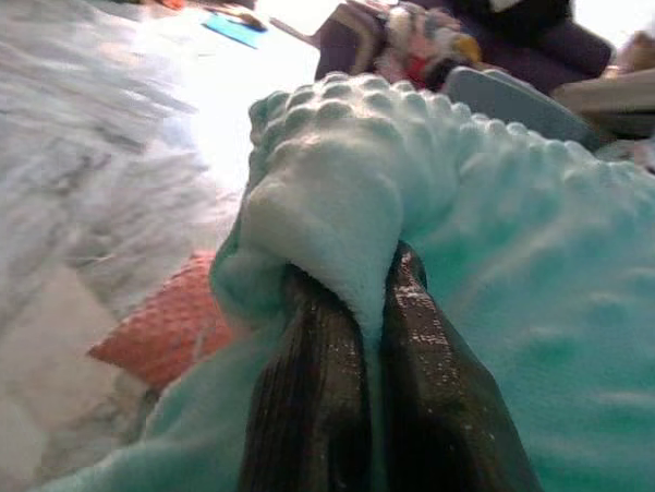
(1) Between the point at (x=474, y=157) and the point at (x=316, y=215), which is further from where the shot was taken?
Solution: point at (x=474, y=157)
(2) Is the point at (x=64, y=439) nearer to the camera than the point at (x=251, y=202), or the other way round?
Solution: point at (x=251, y=202)
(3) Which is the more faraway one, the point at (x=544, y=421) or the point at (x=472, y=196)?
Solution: point at (x=472, y=196)
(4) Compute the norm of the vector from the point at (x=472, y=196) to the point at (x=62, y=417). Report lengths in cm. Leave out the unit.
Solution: 94.1
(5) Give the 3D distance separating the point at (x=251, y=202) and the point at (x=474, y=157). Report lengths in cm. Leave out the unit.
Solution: 7.7
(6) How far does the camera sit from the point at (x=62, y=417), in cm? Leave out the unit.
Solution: 82.4
